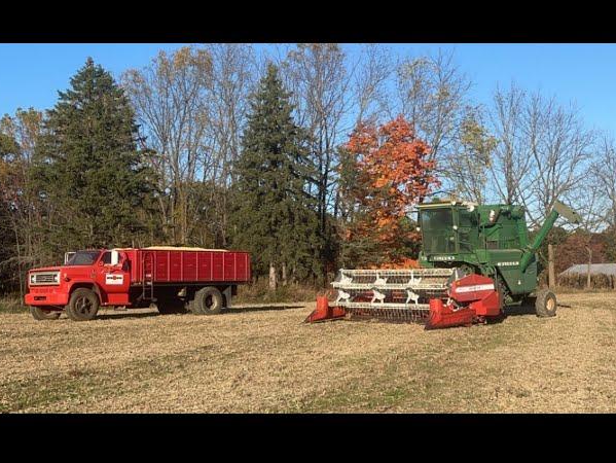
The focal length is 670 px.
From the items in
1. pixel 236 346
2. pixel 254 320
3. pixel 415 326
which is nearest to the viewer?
pixel 236 346

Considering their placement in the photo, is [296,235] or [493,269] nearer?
[493,269]

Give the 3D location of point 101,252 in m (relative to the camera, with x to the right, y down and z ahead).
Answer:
(-6.01, 0.61, 19.46)

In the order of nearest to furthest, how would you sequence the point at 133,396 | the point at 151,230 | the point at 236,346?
1. the point at 133,396
2. the point at 236,346
3. the point at 151,230

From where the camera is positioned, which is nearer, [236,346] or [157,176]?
[236,346]

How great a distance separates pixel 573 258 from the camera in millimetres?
66353

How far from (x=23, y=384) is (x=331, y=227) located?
31924 millimetres

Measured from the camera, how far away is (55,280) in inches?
733

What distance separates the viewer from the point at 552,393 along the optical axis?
24.5 ft

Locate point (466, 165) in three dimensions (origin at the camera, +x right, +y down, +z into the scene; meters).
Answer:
(10.48, -4.39, 44.05)

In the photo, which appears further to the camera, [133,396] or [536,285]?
[536,285]

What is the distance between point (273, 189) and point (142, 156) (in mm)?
9058

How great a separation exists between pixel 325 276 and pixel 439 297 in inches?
907

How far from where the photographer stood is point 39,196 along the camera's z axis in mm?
38687

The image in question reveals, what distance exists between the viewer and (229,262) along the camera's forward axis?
2228 centimetres

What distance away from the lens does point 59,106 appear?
39906 mm

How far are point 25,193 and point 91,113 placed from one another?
6.29 m

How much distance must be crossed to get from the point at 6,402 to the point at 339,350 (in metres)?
5.84

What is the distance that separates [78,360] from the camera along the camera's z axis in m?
10.6

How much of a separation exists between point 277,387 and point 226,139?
3870 centimetres

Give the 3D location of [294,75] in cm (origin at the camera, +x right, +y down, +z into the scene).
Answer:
(-90, -1055, 4512)

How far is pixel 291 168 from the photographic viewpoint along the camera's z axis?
37.6 metres

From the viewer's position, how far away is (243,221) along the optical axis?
37.1 metres
